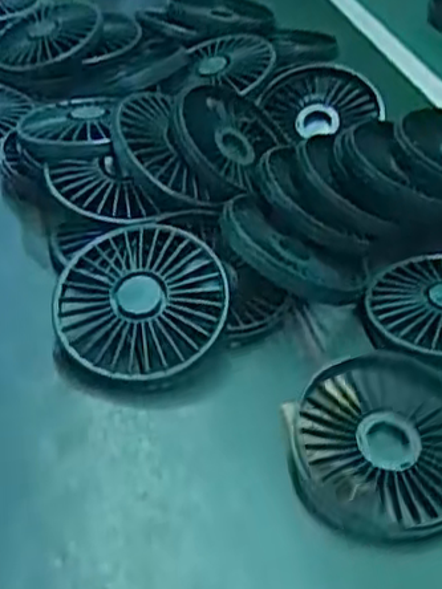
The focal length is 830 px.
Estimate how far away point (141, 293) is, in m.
0.420
